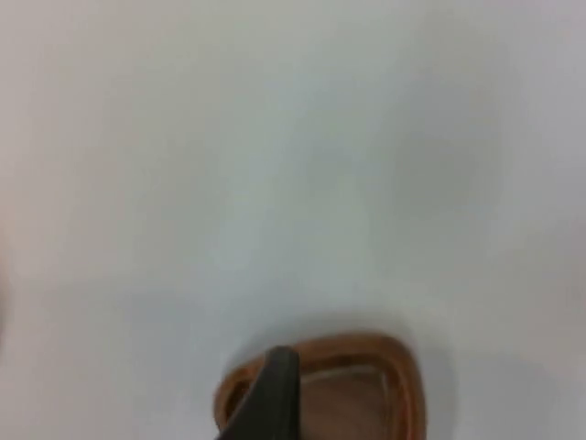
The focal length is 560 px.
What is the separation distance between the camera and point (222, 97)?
0.971 feet

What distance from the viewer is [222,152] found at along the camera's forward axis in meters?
0.29

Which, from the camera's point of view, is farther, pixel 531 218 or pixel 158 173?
pixel 158 173

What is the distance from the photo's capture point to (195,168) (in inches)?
11.56

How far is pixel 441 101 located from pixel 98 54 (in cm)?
18.5

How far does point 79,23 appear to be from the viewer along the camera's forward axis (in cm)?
31.1

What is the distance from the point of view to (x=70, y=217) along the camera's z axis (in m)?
0.30

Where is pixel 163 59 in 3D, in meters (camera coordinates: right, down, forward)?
(-0.069, -0.095, 0.303)

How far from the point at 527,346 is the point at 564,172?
0.08m

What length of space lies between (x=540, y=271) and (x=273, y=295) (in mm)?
128

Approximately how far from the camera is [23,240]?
301 mm

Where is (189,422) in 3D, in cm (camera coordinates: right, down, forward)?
(-5.1, 9.2, 27.7)

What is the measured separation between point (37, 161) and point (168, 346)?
124 mm

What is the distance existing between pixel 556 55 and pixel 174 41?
195 mm

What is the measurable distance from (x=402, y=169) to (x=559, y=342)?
109 mm

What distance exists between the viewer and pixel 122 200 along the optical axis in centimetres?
29.7

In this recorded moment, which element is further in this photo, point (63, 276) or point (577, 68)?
point (63, 276)

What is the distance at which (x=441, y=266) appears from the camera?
10.70 inches

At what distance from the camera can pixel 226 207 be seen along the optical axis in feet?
0.95

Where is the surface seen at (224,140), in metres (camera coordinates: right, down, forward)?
(-0.035, -0.050, 0.293)

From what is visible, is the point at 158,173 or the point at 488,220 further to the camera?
the point at 158,173
